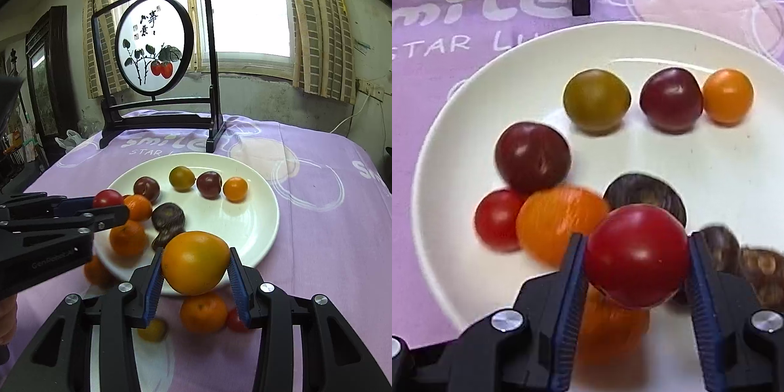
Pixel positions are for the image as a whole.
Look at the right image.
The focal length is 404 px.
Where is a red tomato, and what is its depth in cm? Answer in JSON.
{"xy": [636, 256], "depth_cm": 10.2}
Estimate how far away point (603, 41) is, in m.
0.29
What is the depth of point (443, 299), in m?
0.15
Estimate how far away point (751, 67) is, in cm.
28.0
